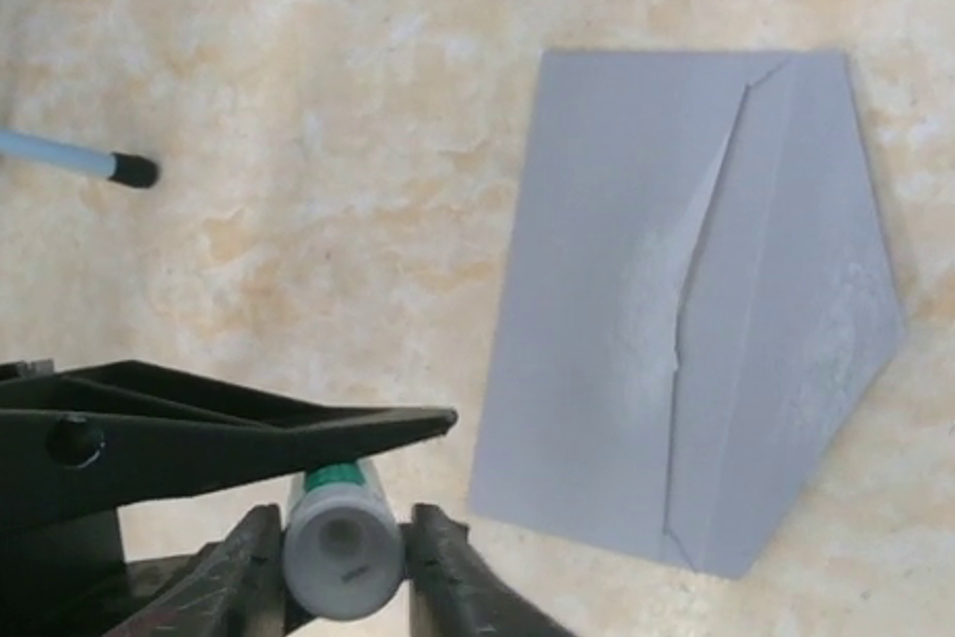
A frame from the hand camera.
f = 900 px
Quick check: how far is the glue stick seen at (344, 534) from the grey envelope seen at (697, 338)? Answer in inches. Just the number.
11.3
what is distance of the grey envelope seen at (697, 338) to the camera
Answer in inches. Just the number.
15.1
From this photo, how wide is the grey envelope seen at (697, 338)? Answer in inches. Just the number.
6.6
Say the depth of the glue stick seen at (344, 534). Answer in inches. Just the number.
5.5
